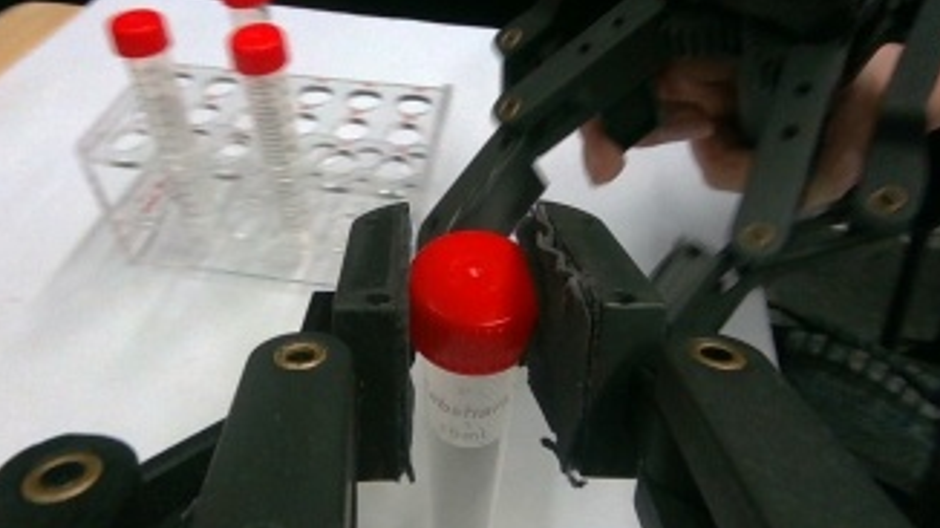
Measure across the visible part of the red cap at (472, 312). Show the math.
True size ≈ 2.0 cm
Edge pixels: (472, 232), (472, 373)
Size in pixels = 373 - 232 = 141 px
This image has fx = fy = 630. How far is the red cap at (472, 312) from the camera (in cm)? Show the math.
Distance from the camera = focal length * true size / size in pixels = 630 * 2.0 / 141 = 8.9 cm
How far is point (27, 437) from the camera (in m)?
0.253
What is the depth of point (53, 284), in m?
0.309
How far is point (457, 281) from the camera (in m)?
0.084
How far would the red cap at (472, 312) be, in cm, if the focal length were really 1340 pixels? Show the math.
Distance from the camera = focal length * true size / size in pixels = 1340 * 2.0 / 141 = 19.0 cm
